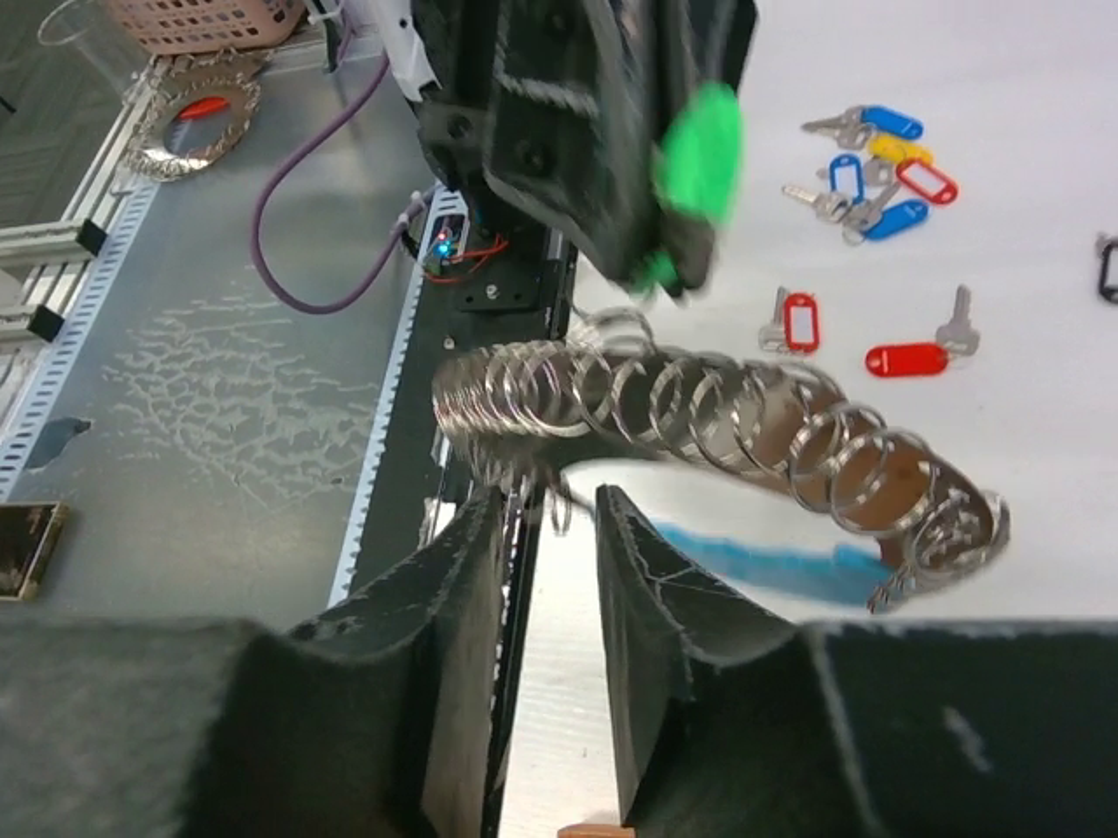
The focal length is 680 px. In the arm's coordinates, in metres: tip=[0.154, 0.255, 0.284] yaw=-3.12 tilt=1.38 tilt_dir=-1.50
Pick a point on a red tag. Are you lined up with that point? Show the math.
Red tag: at (800, 313)
Spot straight below the gripper: (667, 671)
Error right in the image ≈ 0.109 m
Error up in the image ≈ 0.228 m
Image right, in the arm's axes = (cos(yaw), sin(yaw)) = (cos(-3.12), sin(-3.12)) = (-1.000, -0.022)
Image up, in the arm's axes = (-sin(yaw), cos(yaw)) = (0.022, -1.000)
Move = error right × image right + error up × image up = 0.109 × (-1.000, -0.022) + 0.228 × (0.022, -1.000) = (-0.104, -0.230) m
Goal = tip + move = (0.154, 0.255) + (-0.104, -0.230) = (0.050, 0.025) m
Distance to move = √((-0.104)² + (-0.230)²) = 0.252 m
Lined up (within 0.02 m)? 0.252 ≥ 0.02, so no
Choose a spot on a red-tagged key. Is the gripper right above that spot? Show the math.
Red-tagged key: at (898, 358)
Spot straight below the gripper: (667, 671)
Error right in the image ≈ 0.161 m
Error up in the image ≈ 0.183 m
Image right, in the arm's axes = (cos(yaw), sin(yaw)) = (cos(-3.12), sin(-3.12)) = (-1.000, -0.022)
Image up, in the arm's axes = (-sin(yaw), cos(yaw)) = (0.022, -1.000)
Move = error right × image right + error up × image up = 0.161 × (-1.000, -0.022) + 0.183 × (0.022, -1.000) = (-0.157, -0.187) m
Goal = tip + move = (0.154, 0.255) + (-0.157, -0.187) = (-0.003, 0.068) m
Distance to move = √((-0.157)² + (-0.187)²) = 0.244 m
Lined up (within 0.02 m)? 0.244 ≥ 0.02, so no
